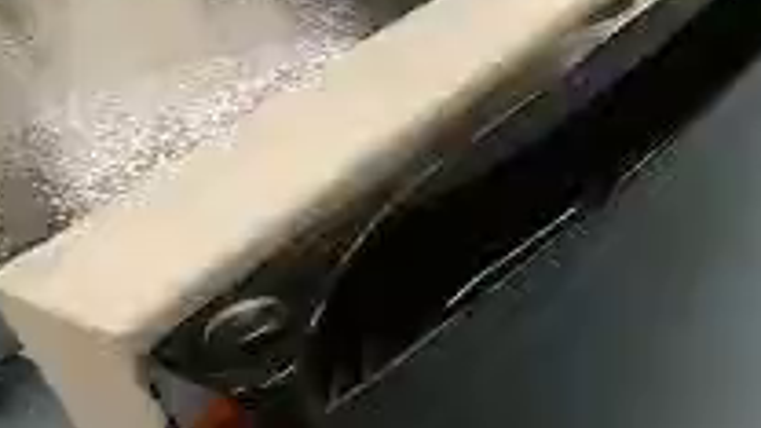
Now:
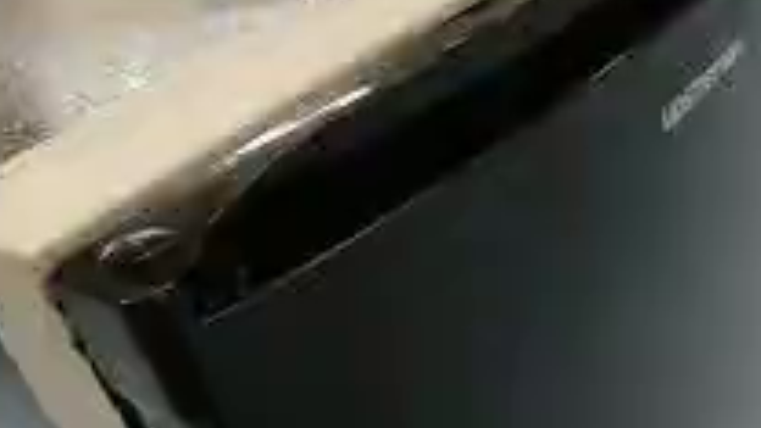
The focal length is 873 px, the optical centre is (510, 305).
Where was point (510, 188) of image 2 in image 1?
[628, 228]
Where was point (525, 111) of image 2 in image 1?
[640, 143]
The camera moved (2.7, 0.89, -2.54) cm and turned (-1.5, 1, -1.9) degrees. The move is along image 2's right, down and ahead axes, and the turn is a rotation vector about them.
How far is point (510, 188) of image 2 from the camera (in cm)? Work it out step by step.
Same point in image 1: (628, 228)
Lens distortion: small
Without the rotation = (628, 228) rotated by (1.5, -1, 1.9) degrees = (616, 209)
Parallax in x = 616 - 510 = 106 px
Pixels from centre = 616 - 510 = 106 px
Depth = (focal length × move right - pixels from centre × move ahead) / parallax = (873 × 2.7 - 106 × (-2.54)) / 106 = (2357.1 - (-269.24)) / 106 = 2626.34 / 106 = 24.8 cm
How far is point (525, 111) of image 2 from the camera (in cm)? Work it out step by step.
Same point in image 1: (640, 143)
Lens distortion: small
Without the rotation = (640, 143) rotated by (1.5, -1, 1.9) degrees = (631, 124)
Parallax in x = 631 - 525 = 106 px
Pixels from centre = 631 - 510 = 121 px
Depth = (focal length × move right - pixels from centre × move ahead) / parallax = (873 × 2.7 - 121 × (-2.54)) / 106 = (2357.1 - (-307.34)) / 106 = 2664.44 / 106 = 25.1 cm
